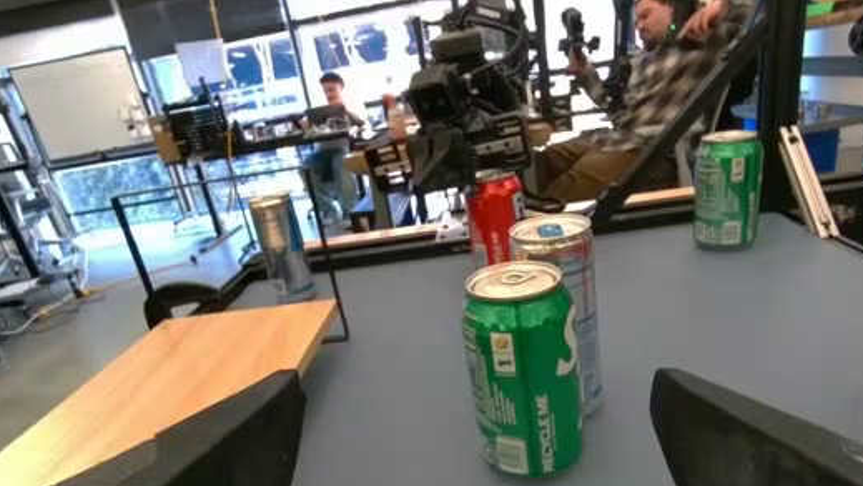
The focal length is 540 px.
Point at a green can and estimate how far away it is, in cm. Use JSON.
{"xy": [519, 338], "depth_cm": 28.9}
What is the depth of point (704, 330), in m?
0.461
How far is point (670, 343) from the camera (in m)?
0.451
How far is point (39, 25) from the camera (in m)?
3.727
